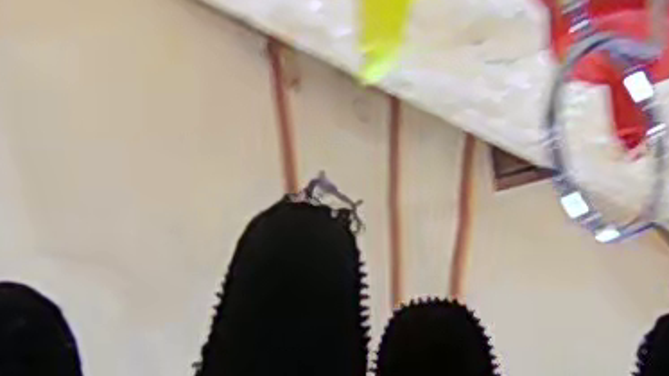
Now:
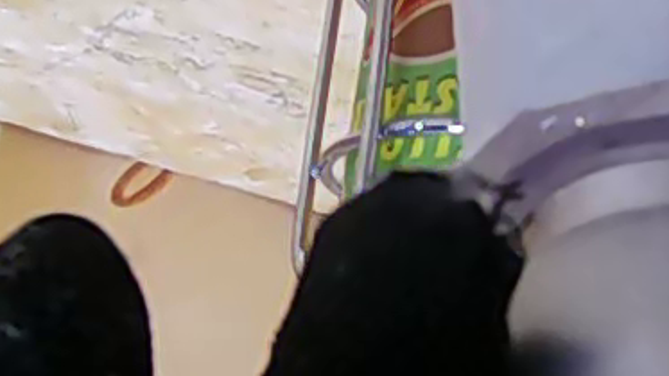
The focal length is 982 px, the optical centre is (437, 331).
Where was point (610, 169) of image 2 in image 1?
out of view
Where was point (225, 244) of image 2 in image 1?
out of view
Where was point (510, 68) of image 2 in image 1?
out of view
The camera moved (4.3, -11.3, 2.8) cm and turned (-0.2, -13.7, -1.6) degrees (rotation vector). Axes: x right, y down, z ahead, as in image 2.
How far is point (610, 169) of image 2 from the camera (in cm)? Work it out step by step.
In image 1: out of view, so can't triangulate
Estimated depth ≈ 9.4 cm
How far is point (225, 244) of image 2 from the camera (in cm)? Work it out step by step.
In image 1: out of view, so can't triangulate
Estimated depth ≈ 42.6 cm
